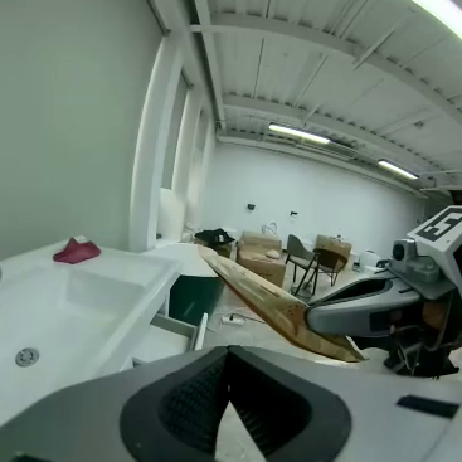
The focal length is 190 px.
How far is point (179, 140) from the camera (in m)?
2.35
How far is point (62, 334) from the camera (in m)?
0.43
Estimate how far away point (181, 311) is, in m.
1.12
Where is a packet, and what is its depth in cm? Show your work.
Location: (264, 298)
Edge pixels: (265, 321), (289, 293)
Size in the image = √((289 - 265)² + (321 - 293)²) = 37 px
Real size ≈ 3.6 cm
Distance = focal length · real size / size in the image = 190 · 3.6 / 37 = 18.5 cm
